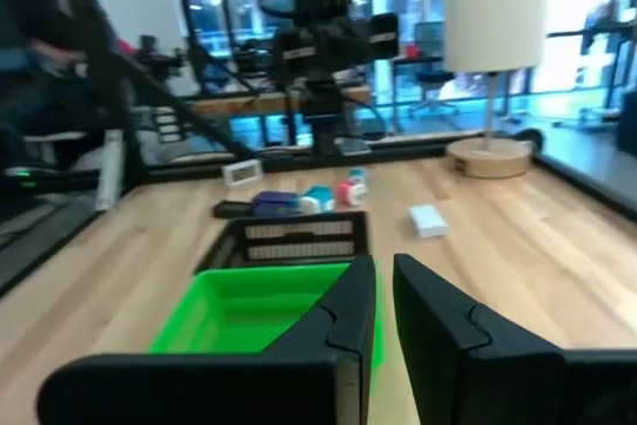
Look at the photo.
For 'the gripper does not have the white block at column 431, row 224 on its ___ side' to be inaccurate in the camera view, which word goes in the blank, left or right? Return JSON. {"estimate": "right"}
The white block at column 431, row 224 lands on which side, right or left, if the image is flipped top-to-bottom? Return JSON. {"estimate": "right"}
